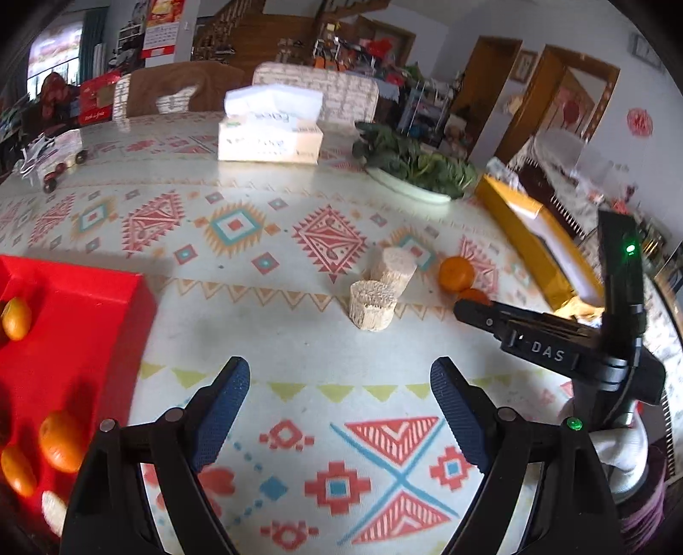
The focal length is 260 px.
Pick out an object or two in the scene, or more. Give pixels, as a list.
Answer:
- red tray [77,325]

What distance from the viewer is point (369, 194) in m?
0.328

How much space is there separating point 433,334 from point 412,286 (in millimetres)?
51

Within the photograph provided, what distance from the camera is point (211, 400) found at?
0.076 metres

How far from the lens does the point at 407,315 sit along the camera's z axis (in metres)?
0.211

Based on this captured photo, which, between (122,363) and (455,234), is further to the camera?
(455,234)

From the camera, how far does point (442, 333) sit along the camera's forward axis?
0.682 feet

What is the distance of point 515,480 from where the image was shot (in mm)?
40

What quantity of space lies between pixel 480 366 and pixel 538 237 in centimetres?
39.0

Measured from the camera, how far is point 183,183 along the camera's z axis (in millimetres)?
254

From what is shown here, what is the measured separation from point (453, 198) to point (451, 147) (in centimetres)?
328.9

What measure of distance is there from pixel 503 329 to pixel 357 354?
103mm

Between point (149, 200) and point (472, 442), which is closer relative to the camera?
point (472, 442)

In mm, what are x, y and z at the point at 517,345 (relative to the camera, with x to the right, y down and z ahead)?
(102, 33, 125)

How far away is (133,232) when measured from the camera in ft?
0.625

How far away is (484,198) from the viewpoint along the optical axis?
43.4 cm

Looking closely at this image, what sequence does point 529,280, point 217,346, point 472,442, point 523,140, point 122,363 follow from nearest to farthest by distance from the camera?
point 472,442, point 122,363, point 217,346, point 529,280, point 523,140

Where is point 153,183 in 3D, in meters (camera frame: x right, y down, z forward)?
(-0.230, -0.128, 0.244)
